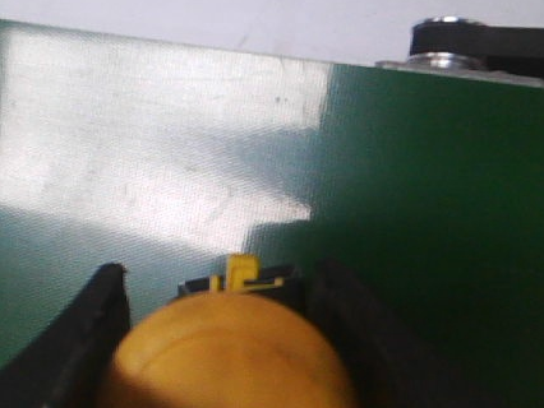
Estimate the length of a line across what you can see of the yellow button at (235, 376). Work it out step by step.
Physical size ≈ 3.5 cm
Endpoints: (109, 376), (349, 376)
Apparent size = 349 − 109 = 240 px
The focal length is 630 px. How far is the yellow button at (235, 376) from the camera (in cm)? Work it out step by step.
Depth = focal length × physical size / apparent size = 630 × 3.5 / 240 = 9.2 cm
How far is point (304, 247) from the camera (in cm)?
18.1
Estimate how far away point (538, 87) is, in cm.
17.7
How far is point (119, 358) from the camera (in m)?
0.094
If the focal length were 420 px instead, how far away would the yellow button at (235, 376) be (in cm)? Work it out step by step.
Depth = focal length × physical size / apparent size = 420 × 3.5 / 240 = 6.1 cm
